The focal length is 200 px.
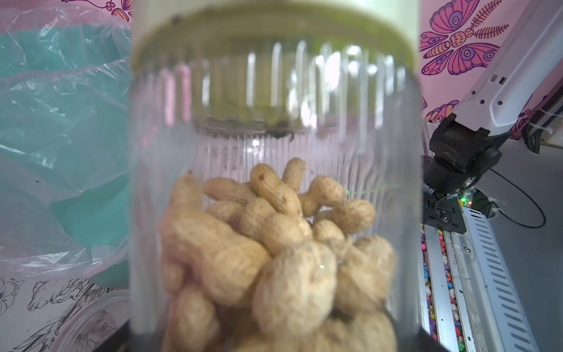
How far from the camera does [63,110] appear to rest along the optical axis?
4.95 inches

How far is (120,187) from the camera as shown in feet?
0.64

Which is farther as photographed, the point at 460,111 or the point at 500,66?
the point at 460,111

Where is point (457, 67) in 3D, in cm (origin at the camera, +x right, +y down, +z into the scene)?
(51.2, -27.2, 54.4)

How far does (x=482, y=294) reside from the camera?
292 millimetres

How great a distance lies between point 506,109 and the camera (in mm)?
266

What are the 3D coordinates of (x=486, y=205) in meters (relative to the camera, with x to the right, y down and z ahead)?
(0.441, 0.063, 0.405)

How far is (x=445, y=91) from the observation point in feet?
1.91

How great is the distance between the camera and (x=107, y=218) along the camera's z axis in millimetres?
197

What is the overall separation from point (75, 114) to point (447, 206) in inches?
21.58

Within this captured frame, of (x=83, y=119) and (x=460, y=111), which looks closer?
(x=83, y=119)

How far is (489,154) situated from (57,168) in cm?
50.2

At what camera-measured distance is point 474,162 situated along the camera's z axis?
0.32 m

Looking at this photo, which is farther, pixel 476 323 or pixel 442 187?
pixel 442 187

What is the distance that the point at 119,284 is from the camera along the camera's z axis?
0.28 m

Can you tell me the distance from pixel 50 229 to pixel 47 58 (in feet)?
0.74

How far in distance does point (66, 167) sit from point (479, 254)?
541 millimetres

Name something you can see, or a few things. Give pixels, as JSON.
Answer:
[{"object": "clear ribbed jar", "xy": [274, 122]}]
